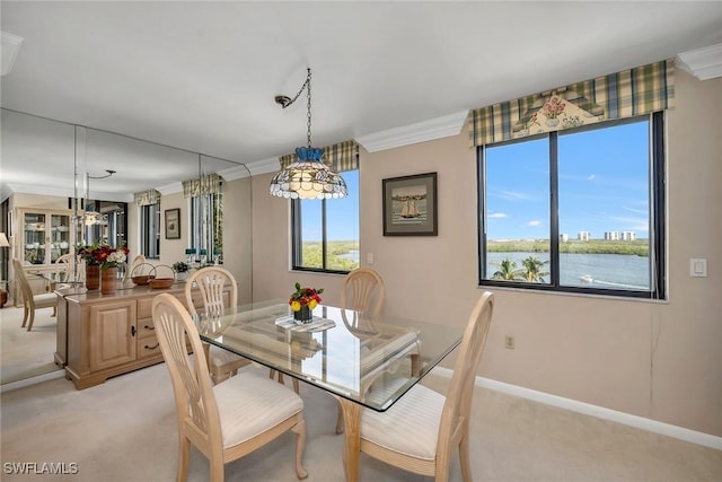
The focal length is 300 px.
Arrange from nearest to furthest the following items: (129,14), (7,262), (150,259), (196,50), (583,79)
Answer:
(129,14) → (196,50) → (583,79) → (7,262) → (150,259)

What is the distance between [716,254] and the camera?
1834mm

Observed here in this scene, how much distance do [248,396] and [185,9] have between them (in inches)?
76.5

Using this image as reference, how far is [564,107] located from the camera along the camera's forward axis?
2250mm

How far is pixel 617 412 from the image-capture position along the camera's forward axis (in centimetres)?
211

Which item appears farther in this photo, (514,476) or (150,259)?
(150,259)

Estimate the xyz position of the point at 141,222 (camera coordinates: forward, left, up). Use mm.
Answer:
(3287, 2401, 197)

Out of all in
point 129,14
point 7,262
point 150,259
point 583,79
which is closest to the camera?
point 129,14

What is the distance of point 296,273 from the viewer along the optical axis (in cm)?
401

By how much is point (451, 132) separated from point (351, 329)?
199 cm

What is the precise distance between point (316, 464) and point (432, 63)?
251cm

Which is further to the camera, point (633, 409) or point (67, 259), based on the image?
point (67, 259)

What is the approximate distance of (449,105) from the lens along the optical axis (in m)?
2.54

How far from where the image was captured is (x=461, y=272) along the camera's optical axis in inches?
108

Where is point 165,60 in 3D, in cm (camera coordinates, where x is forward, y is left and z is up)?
(186, 121, 112)

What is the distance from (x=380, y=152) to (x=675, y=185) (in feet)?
7.61

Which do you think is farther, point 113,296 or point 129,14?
point 113,296

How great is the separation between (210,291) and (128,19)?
6.25ft

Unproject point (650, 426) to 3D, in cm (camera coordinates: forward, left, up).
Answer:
(201, -193, -124)

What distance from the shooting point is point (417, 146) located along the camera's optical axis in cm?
301

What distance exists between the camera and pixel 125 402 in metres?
2.34

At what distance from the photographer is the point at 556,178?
7.89 ft

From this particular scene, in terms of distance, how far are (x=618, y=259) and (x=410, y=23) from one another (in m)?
2.16
